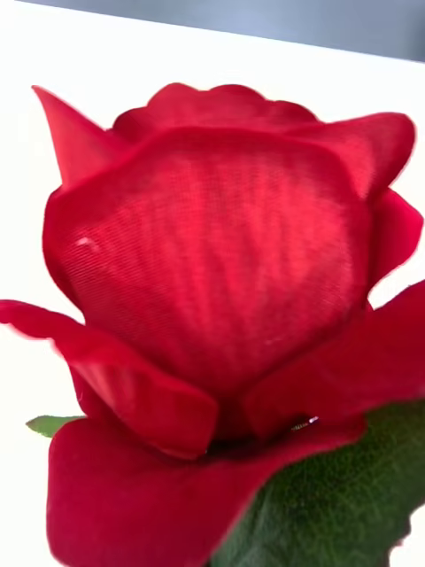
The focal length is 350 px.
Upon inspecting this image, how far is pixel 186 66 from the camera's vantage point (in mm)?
269

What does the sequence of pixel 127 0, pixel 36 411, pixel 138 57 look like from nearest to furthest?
pixel 36 411 < pixel 138 57 < pixel 127 0

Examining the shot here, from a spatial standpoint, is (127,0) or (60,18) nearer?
(60,18)

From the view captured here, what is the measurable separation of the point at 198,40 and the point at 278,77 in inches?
2.78

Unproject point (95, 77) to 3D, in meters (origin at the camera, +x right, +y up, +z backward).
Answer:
(-0.082, 0.152, -0.252)

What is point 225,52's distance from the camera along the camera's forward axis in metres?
0.28

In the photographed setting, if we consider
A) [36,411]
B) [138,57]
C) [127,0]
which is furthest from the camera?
[127,0]

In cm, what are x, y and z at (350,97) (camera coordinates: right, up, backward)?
(12.4, 16.4, -30.1)

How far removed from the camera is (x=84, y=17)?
254 mm

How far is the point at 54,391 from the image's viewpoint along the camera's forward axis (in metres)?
0.23

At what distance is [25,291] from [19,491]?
0.13 metres

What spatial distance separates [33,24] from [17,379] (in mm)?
249

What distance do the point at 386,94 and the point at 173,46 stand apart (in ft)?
0.63

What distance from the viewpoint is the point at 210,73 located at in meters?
0.27

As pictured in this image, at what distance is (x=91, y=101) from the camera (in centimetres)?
25.0

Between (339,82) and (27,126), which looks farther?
(339,82)

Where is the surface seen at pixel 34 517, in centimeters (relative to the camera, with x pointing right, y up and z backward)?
(-11.1, -15.0, -22.1)

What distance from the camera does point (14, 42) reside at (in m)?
0.24

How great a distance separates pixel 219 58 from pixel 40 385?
279mm

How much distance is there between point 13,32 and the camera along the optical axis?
0.24m

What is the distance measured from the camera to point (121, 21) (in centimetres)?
25.9

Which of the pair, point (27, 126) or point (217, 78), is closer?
point (27, 126)

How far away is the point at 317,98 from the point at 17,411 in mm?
332
